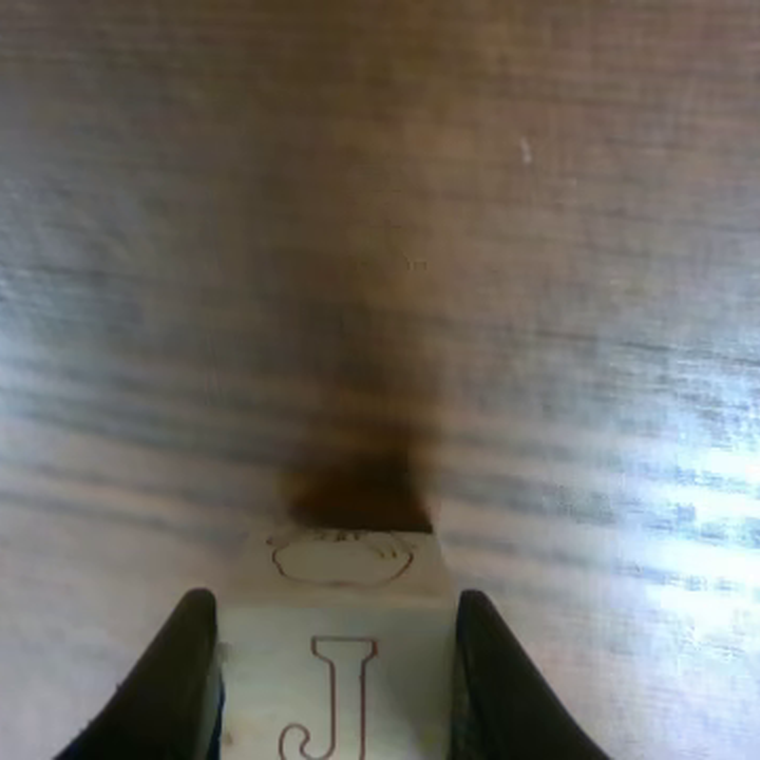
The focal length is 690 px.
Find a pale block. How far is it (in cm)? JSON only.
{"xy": [336, 604], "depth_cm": 7.6}
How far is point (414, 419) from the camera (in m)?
0.102
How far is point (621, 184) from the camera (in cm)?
8.0
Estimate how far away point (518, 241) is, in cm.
8.6
